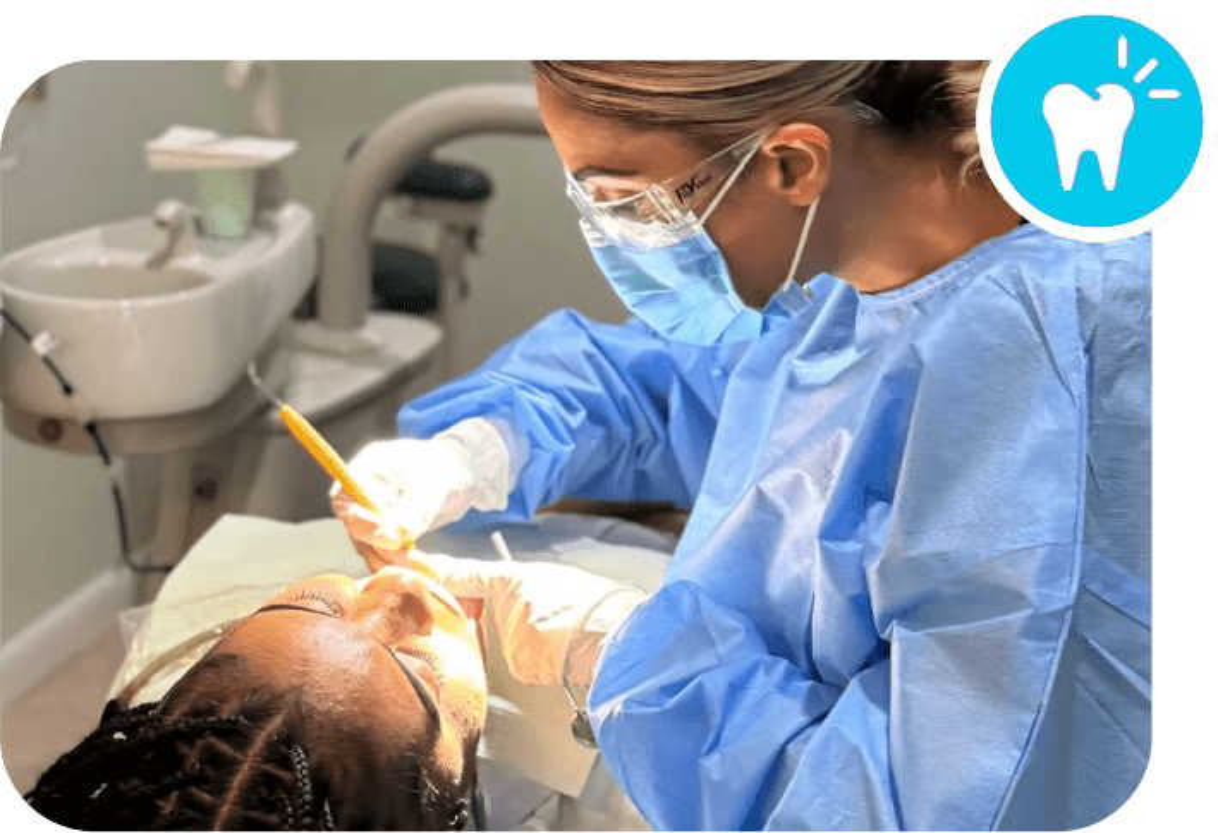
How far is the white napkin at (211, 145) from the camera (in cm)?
147.7
